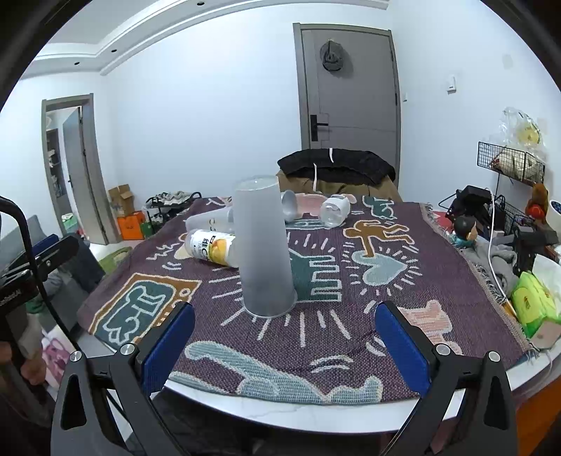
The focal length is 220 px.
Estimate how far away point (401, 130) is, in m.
1.492
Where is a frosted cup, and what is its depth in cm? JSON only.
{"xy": [262, 246], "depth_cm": 25.8}
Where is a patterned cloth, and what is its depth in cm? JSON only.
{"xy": [324, 352], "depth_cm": 23.8}
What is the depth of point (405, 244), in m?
0.441
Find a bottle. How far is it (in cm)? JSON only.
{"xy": [211, 246], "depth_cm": 39.2}
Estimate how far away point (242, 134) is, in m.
1.745
